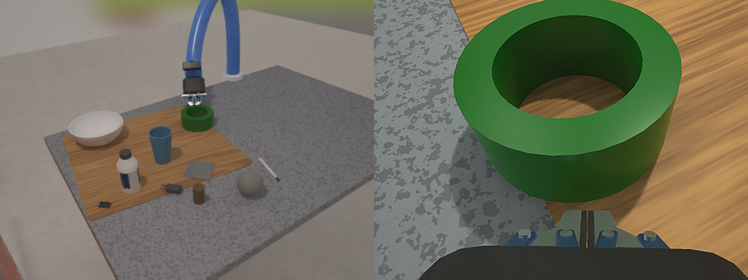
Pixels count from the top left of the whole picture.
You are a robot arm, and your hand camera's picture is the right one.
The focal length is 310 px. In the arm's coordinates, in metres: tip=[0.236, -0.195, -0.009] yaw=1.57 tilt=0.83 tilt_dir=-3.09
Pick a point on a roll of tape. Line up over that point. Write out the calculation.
Roll of tape: at (558, 52)
Going straight down, the gripper lands at: (588, 236)
Error right in the image: about -0.021 m
Error up in the image: about 0.110 m
Image right, in the arm's axes = (cos(yaw), sin(yaw)) = (cos(1.57), sin(1.57)) = (0.001, 1.000)
Image up, in the arm's axes = (-sin(yaw), cos(yaw)) = (-1.000, 0.001)
Move = error right * image right + error up * image up = -0.021 * (0.001, 1.000) + 0.110 * (-1.000, 0.001) = (-0.110, -0.021) m
Goal = tip + move = (0.236, -0.195) + (-0.110, -0.021) = (0.126, -0.216) m
Distance to move = sqrt((-0.110)^2 + (-0.021)^2) = 0.112 m
Lined up before the move (within 0.02 m)? 0.112 >= 0.02, so no
